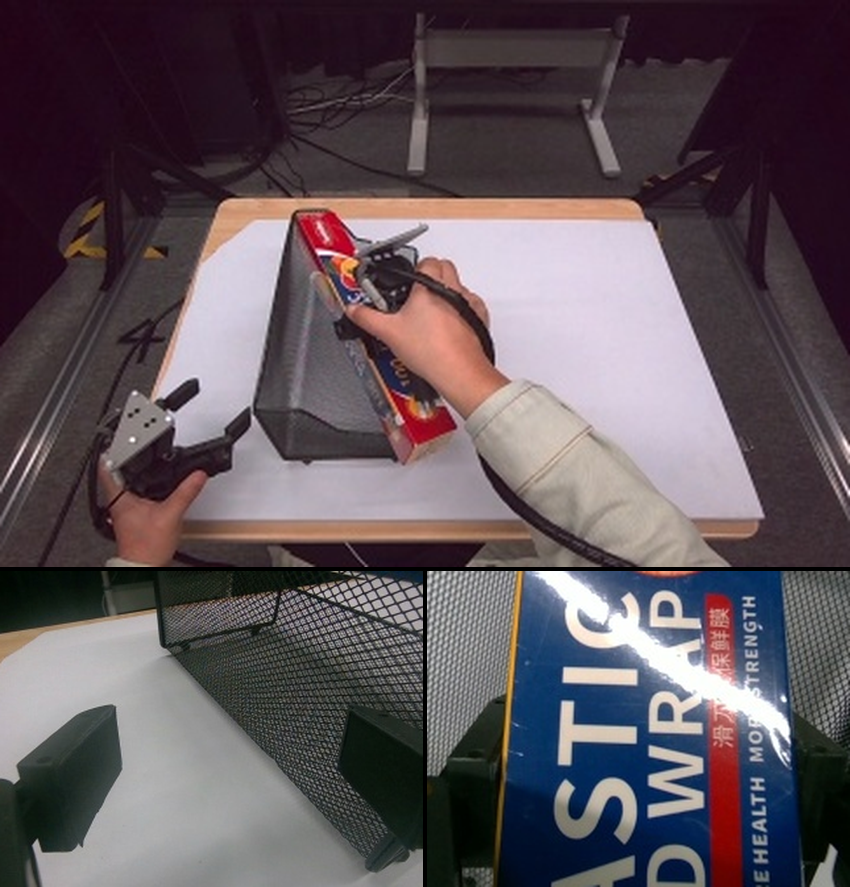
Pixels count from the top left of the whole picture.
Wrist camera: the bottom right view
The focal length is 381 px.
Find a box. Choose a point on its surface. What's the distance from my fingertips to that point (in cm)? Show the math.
Where the fingertips would meet: pixel (627, 718), depth ≈ 11.2 cm
Box: pixel (648, 742), depth ≈ 7.3 cm
Ahead = object depth − fingertip depth = 7.3 − 11.2 = -3.9 cm
Right of the fingertips ≈ 0.1 cm
Down from the fingertips ≈ 0.2 cm
Total distance = √(ahead² + right² + down²) = √((-3.9)² + 0.1² + 0.2²) = 3.9 cm
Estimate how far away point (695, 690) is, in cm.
7.5
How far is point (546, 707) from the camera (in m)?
0.075
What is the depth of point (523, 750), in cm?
7.4
